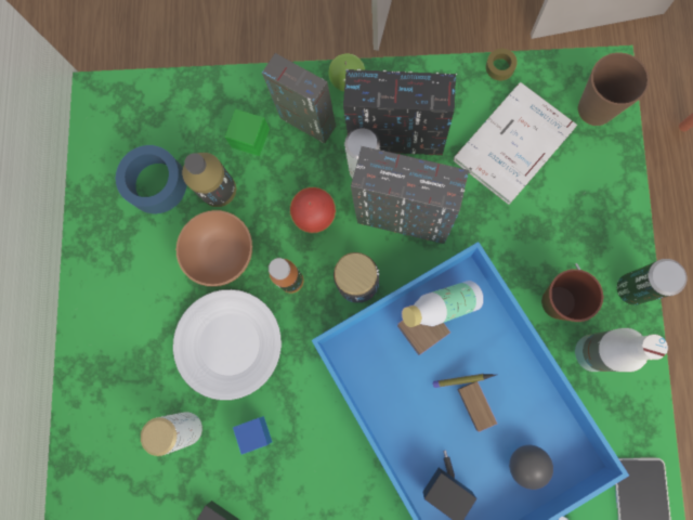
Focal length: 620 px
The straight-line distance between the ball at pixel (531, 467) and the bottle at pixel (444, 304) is 26.9 centimeters.
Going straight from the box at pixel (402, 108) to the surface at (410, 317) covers 30.4 centimeters.
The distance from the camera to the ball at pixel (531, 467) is 91.7 centimeters.
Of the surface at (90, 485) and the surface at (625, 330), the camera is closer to the surface at (625, 330).
